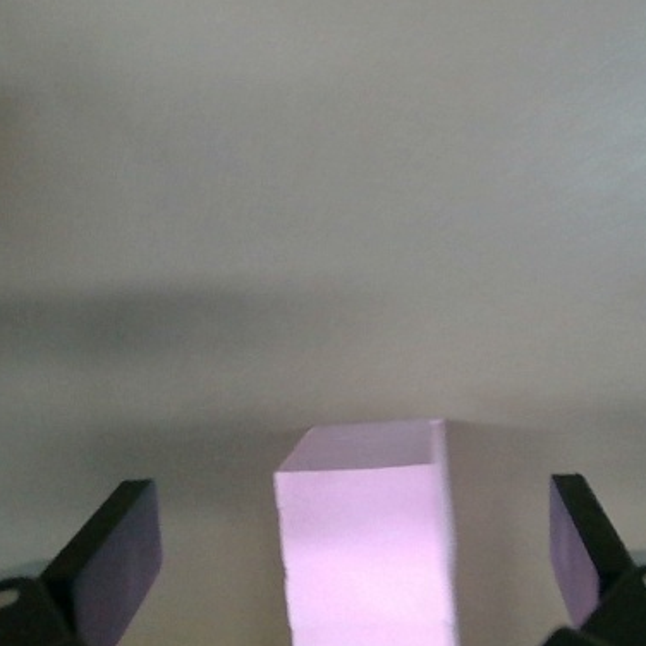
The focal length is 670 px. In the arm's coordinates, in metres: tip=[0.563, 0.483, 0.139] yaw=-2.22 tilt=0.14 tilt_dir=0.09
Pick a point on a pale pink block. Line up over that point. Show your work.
Pale pink block: pixel (363, 540)
Where the gripper would land: (405, 370)
Offset right in the image ~ -0.011 m
Offset up in the image ~ -0.051 m
Image right, in the arm's axes = (cos(yaw), sin(yaw)) = (cos(-2.22), sin(-2.22)) = (-0.605, -0.797)
Image up, in the arm's axes = (-sin(yaw), cos(yaw)) = (0.797, -0.605)
Move = offset right * image right + offset up * image up = -0.011 * (-0.605, -0.797) + (-0.051) * (0.797, -0.605) = (-0.034, 0.040) m
New position = tip + move = (0.563, 0.483) + (-0.034, 0.040) = (0.529, 0.523) m
Distance to move = sqrt((-0.034)**2 + 0.040**2) = 0.052 m
Lined up already (within 0.02 m)? 0.052 >= 0.02, so no
